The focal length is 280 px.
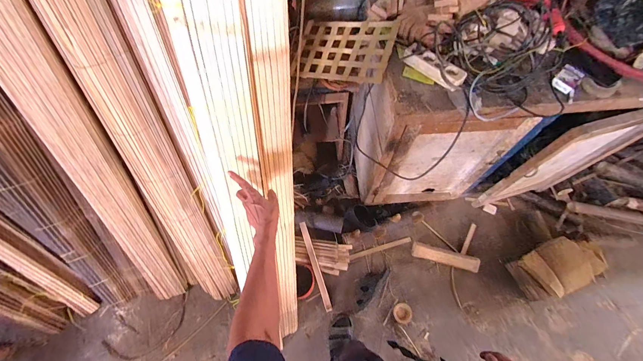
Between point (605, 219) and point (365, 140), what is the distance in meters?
1.282

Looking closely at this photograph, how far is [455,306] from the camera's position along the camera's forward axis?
4.335ft

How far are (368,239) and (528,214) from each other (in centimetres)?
84.7

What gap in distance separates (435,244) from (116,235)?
4.661 ft

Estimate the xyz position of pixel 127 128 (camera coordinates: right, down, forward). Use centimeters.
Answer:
(-52.1, -14.0, 76.0)

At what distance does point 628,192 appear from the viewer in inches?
57.07

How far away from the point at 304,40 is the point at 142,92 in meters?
0.577

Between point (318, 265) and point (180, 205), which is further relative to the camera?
point (318, 265)

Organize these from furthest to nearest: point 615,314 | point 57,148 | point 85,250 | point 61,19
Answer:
point 615,314
point 85,250
point 57,148
point 61,19

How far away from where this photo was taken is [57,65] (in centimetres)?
67.1

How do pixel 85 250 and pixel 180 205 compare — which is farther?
pixel 85 250

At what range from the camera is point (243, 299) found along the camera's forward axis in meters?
0.438

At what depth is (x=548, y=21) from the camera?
834 mm

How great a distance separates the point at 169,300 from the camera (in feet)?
4.303

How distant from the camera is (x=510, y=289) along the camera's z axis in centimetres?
133.6

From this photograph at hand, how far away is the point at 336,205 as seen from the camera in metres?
1.506

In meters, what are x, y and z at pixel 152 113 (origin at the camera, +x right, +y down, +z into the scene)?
(-0.465, -0.184, 0.776)

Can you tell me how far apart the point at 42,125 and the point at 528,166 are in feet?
5.016

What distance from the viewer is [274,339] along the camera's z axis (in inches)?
16.56

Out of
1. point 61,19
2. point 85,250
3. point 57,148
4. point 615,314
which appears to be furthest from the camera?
point 615,314

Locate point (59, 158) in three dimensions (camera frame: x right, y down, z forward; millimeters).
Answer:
(-757, -64, 816)

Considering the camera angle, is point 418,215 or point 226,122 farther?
point 418,215

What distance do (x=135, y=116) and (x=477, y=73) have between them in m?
0.962
